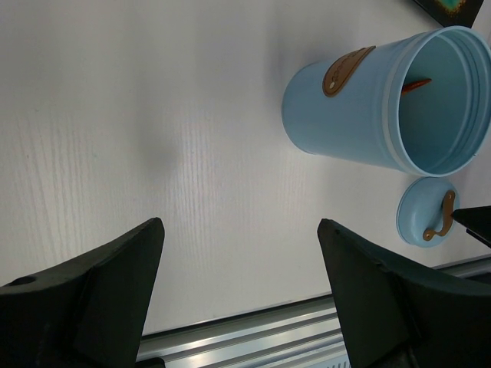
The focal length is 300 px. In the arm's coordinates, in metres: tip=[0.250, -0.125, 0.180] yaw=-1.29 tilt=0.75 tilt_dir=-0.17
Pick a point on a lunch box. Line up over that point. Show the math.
Lunch box: pixel (359, 116)
Spot straight below the gripper: (180, 173)
Error right in the picture ~ 0.118 m
Error up in the picture ~ 0.058 m
Picture right, in the arm's axes = (cos(yaw), sin(yaw)) = (cos(-1.29), sin(-1.29)) = (0.277, -0.961)
Picture up, in the arm's axes = (-sin(yaw), cos(yaw)) = (0.961, 0.277)
Move = error right * picture right + error up * picture up = 0.118 * (0.277, -0.961) + 0.058 * (0.961, 0.277) = (0.088, -0.097) m
New position = tip + move = (0.250, -0.125) + (0.088, -0.097) = (0.338, -0.222) m
Length of the move = sqrt(0.088**2 + (-0.097)**2) = 0.131 m
Lined up already (within 0.02 m)? 0.131 >= 0.02, so no
